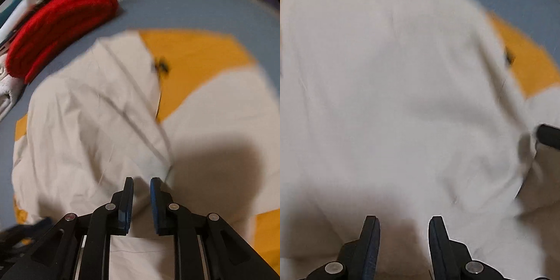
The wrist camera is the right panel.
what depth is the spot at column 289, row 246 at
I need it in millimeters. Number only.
139
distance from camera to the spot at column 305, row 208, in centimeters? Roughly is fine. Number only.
15
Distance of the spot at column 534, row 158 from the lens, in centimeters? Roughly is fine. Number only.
22
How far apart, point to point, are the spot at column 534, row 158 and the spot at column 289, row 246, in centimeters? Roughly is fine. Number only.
23
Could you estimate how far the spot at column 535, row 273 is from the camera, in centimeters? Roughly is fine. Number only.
20
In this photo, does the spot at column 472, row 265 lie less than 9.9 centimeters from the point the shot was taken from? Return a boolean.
True
